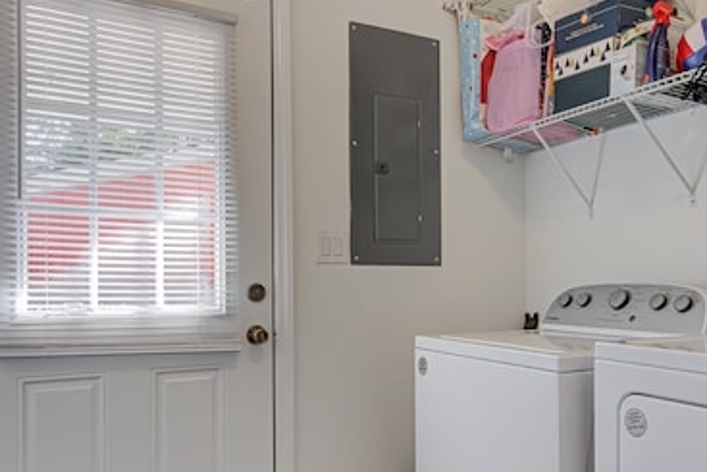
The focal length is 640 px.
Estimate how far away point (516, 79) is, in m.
2.21
